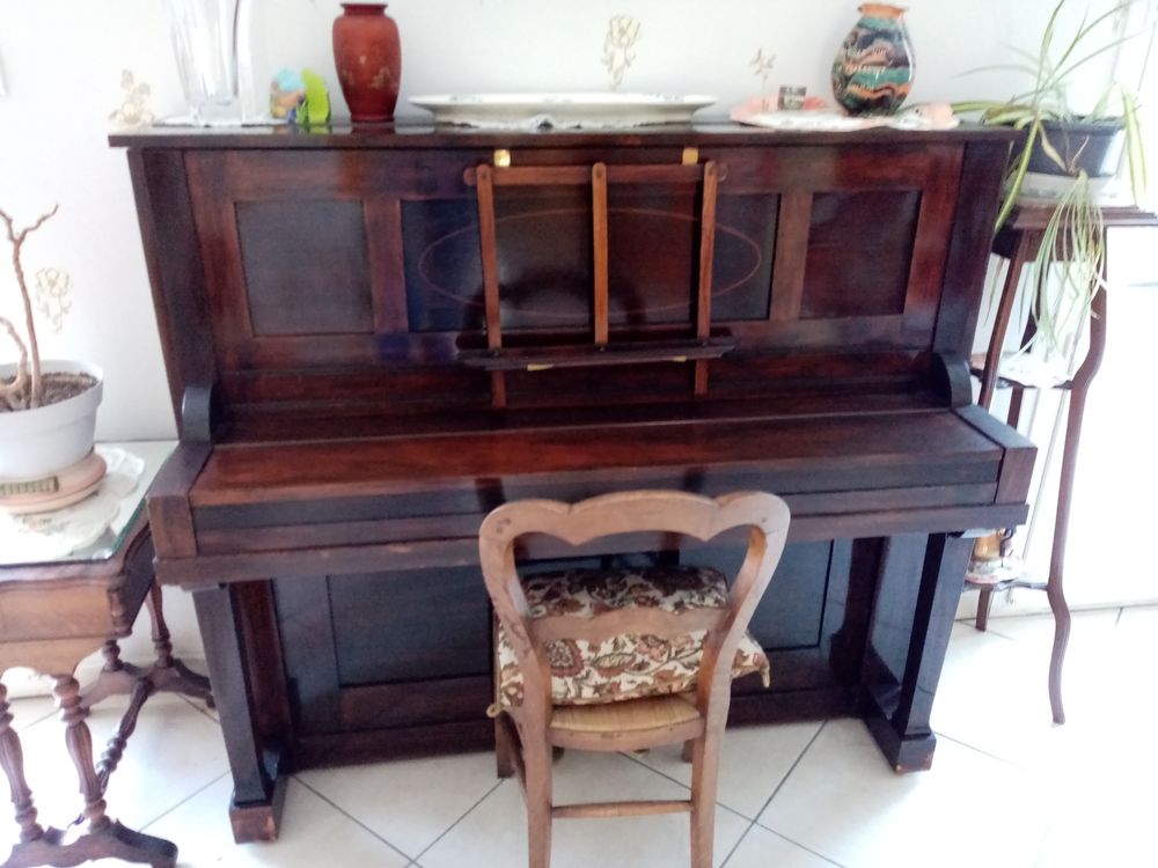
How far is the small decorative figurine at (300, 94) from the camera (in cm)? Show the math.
Endpoints: (269, 98), (329, 98)
Real size ≈ 10.3 cm
Size in the image = 329 − 269 = 60 px
Focal length ≈ 870 px
Distance from the camera = focal length × real size ÷ size in the image = 870 × 10.3 ÷ 60 = 149.3 cm
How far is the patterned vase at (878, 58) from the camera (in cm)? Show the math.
Endpoints: (873, 2), (873, 115)
Real size ≈ 21.1 cm
Size in the image = 115 − 2 = 113 px
Distance from the camera = focal length × real size ÷ size in the image = 870 × 21.1 ÷ 113 = 162.5 cm
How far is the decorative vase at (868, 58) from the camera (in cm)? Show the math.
Endpoints: (874, 2), (874, 115)
Real size ≈ 21.1 cm
Size in the image = 115 − 2 = 113 px
Distance from the camera = focal length × real size ÷ size in the image = 870 × 21.1 ÷ 113 = 162.5 cm
